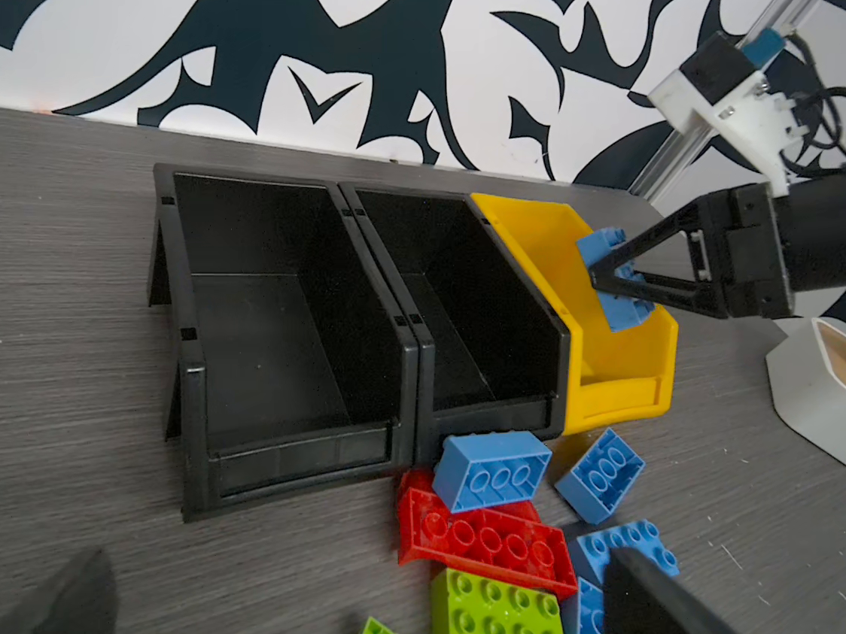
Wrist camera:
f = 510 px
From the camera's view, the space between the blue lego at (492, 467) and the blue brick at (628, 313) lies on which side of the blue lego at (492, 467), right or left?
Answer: right
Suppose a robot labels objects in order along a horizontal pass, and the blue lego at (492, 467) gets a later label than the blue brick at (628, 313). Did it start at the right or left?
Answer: right
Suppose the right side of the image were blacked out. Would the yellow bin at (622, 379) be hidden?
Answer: yes
